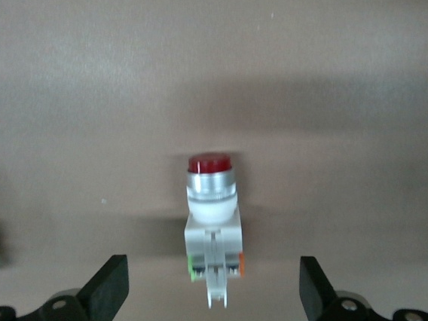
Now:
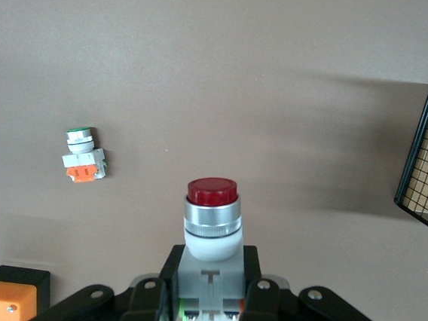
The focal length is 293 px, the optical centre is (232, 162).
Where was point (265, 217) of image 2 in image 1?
hidden
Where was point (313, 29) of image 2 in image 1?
out of view
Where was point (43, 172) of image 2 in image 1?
out of view
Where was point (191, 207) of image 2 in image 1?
moved
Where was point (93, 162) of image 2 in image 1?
out of view
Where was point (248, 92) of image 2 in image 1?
[246, 58]
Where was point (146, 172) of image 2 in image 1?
[76, 248]
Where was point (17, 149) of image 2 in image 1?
out of view
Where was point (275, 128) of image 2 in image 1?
[312, 125]
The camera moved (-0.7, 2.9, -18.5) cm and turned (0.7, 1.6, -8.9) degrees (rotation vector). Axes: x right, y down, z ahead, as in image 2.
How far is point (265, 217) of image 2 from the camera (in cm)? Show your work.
Same point in image 1: hidden, so can't triangulate
Depth ≈ 39.2 cm
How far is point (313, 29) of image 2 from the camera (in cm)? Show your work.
Same point in image 1: out of view, so can't triangulate
Depth ≈ 33.5 cm
